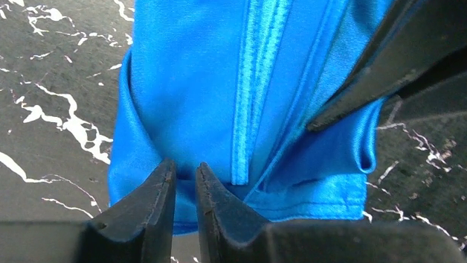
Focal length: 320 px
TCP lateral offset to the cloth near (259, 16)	37 millimetres to the right.
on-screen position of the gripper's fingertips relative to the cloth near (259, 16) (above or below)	Below.
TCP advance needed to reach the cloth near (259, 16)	62 millimetres.
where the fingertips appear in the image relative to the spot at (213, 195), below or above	Above.
